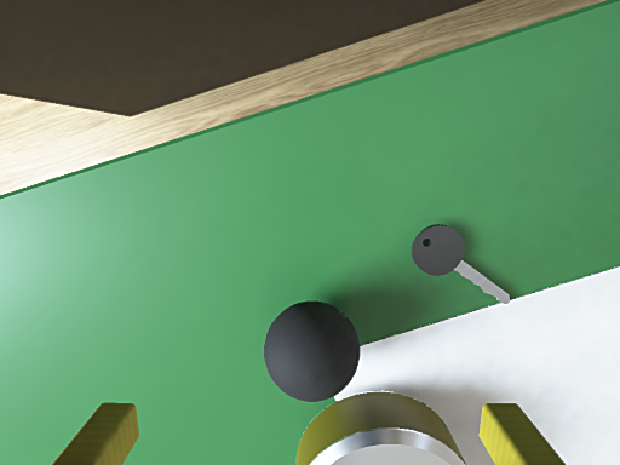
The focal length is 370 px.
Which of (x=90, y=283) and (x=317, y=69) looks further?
(x=317, y=69)

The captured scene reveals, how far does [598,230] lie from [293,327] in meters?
0.15

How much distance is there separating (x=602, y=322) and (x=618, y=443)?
75 mm

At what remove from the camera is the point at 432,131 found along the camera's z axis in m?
0.17

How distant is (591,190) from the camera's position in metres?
0.17

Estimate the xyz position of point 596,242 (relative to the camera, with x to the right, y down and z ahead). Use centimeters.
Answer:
(13.8, 0.5, 17.9)

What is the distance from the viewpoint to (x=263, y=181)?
173mm

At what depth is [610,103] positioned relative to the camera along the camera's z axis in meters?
0.17

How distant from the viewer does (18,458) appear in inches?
8.12

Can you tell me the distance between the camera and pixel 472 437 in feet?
0.66

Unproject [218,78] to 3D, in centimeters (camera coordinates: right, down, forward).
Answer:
(-16.4, -27.6, 66.7)

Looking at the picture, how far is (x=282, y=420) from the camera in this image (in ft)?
0.66

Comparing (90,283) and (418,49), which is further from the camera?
(418,49)

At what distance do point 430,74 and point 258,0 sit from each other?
32.0cm

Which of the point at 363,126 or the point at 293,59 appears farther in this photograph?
the point at 293,59

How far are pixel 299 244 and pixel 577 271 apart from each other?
5.37 inches

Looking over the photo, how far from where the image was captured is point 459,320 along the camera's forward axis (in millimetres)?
187

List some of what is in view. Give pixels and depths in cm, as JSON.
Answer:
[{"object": "key", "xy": [449, 258], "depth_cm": 17.7}, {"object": "ball", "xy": [311, 351], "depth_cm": 14.6}]
